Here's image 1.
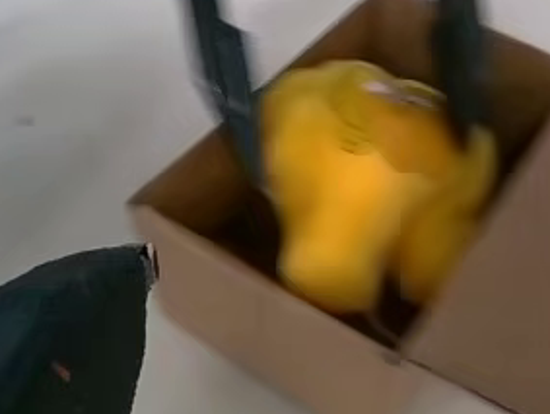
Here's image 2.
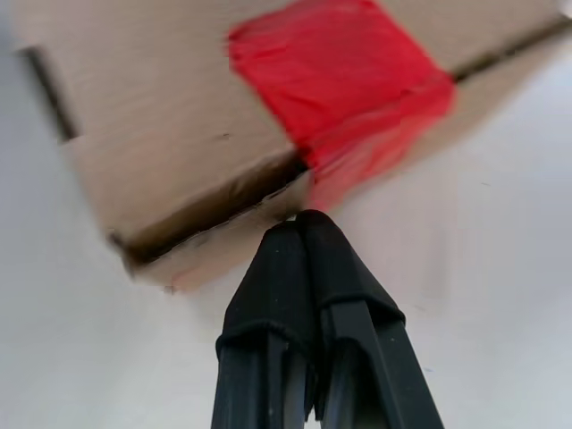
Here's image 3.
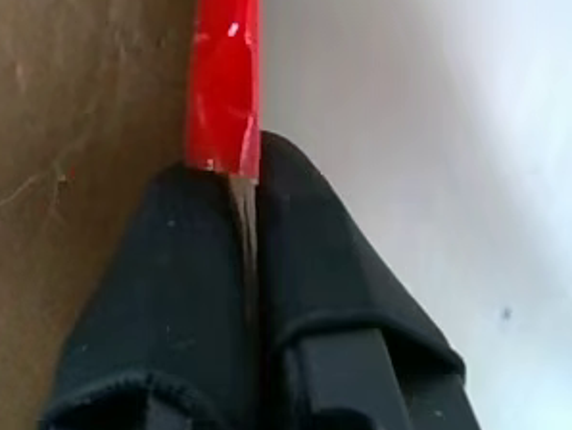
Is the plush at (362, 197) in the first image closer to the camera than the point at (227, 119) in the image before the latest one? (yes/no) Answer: No.
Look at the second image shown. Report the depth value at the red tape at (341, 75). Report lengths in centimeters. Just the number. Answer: 7.7
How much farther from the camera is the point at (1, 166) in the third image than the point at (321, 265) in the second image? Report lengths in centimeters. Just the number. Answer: 2.1
